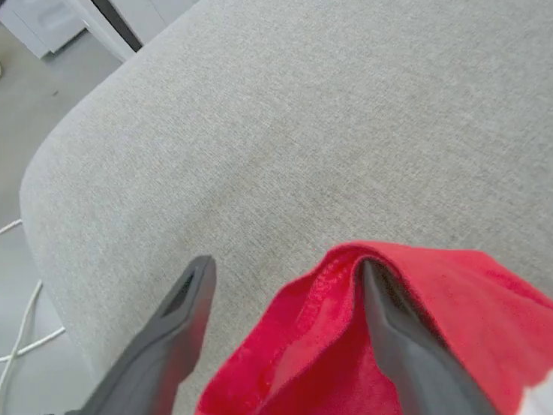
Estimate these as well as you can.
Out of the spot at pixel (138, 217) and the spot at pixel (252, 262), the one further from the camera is the spot at pixel (138, 217).
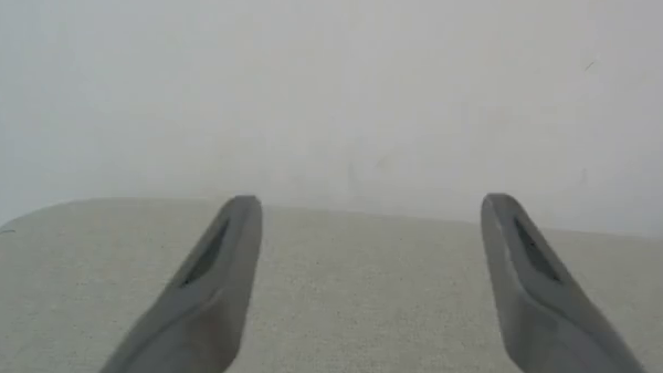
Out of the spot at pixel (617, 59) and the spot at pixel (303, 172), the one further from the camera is the spot at pixel (303, 172).
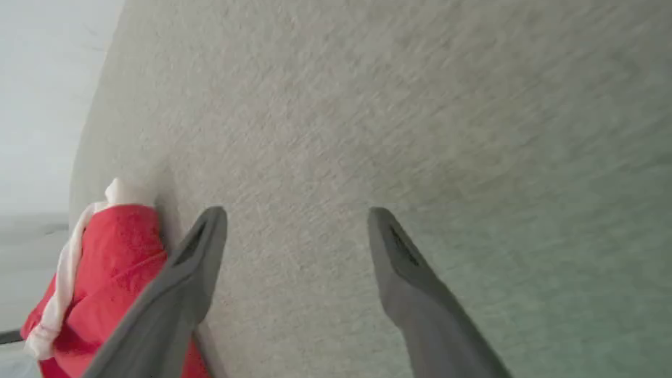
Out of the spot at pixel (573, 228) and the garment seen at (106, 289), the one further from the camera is the garment seen at (106, 289).
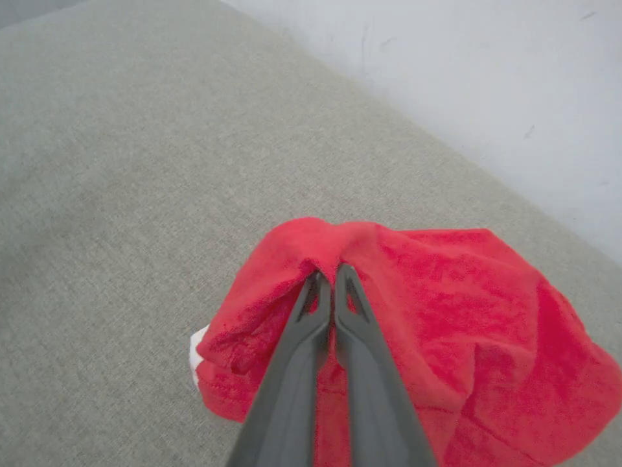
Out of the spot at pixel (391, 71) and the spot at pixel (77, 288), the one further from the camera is the spot at pixel (391, 71).
